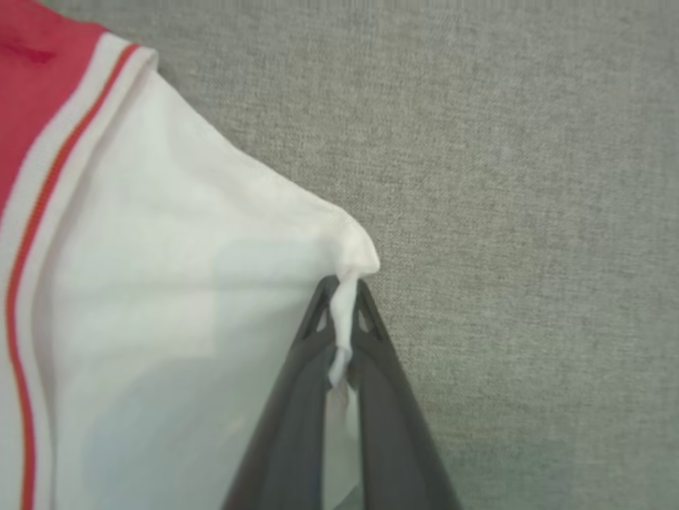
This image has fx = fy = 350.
(1) From the viewpoint of this shot, is the surface at (484, 231) under 5 centimetres away? True or false?
Solution: false
(2) Straight-line distance, the surface at (268, 100) to the surface at (438, 207)?
Solution: 6.0 centimetres
(3) So how far away from us is the surface at (516, 251) in this picture?
Solution: 10.9 centimetres
